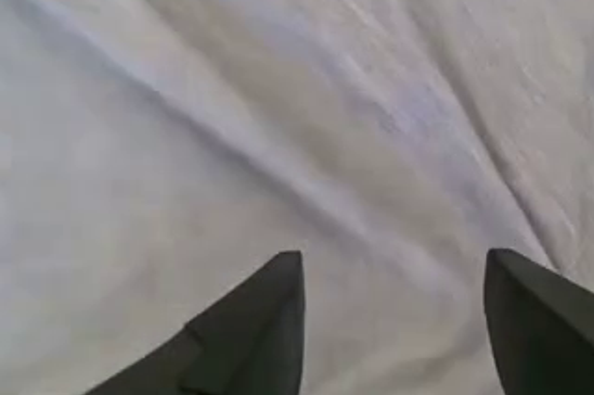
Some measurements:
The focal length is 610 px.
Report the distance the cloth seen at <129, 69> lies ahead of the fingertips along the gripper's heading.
~10.4 centimetres
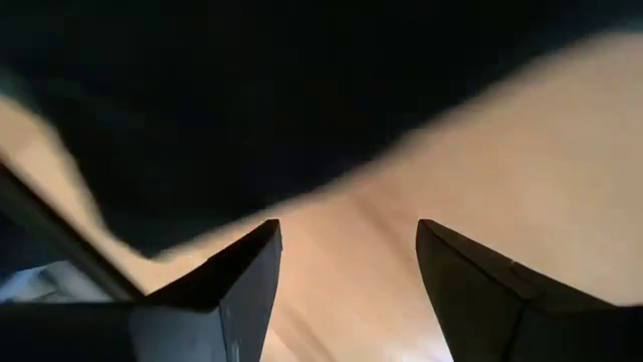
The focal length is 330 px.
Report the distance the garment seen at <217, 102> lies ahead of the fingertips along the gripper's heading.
~6.5 centimetres
